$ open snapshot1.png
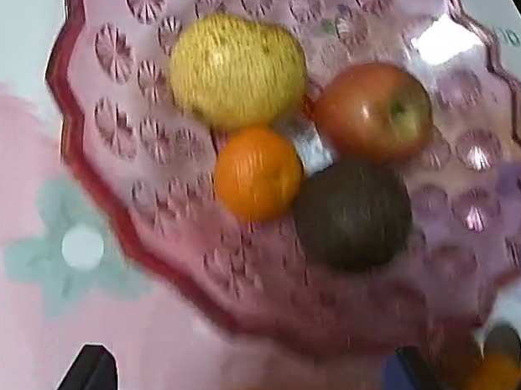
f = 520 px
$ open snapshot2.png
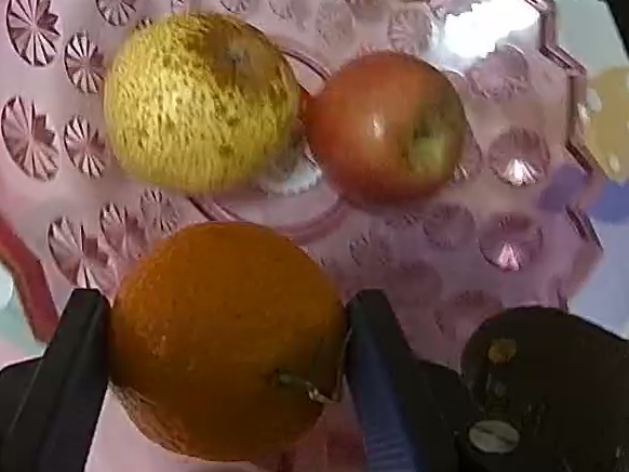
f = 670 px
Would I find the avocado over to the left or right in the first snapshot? right
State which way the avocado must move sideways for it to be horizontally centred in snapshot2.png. left
